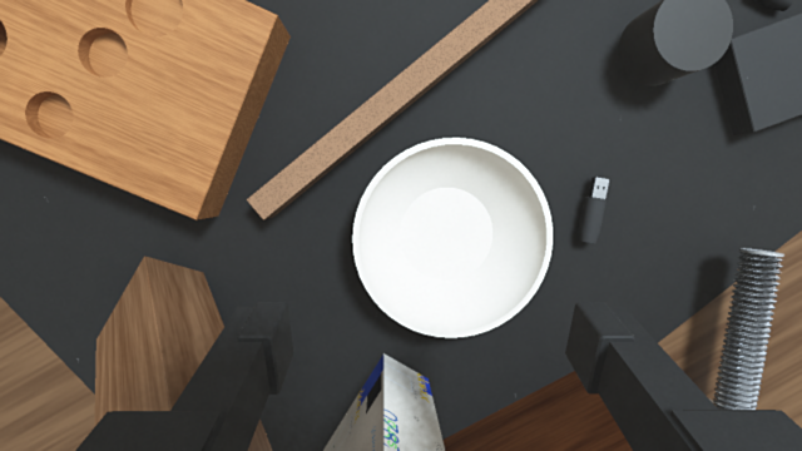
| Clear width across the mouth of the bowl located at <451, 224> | 10.1 cm |
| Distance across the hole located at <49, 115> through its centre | 2.3 cm |
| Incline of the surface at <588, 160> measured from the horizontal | 0 deg |
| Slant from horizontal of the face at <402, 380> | 90 deg |
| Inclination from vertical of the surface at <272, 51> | 0 deg |
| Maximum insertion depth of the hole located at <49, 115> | 0.7 cm |
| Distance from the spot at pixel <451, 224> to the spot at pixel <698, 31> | 16.1 cm |
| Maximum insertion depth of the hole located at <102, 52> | 0.7 cm |
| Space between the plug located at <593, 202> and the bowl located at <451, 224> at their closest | 3.2 cm |
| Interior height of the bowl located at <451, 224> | 2.5 cm |
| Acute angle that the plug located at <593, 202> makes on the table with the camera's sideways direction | 81 deg |
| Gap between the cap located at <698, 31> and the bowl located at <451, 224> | 8.9 cm |
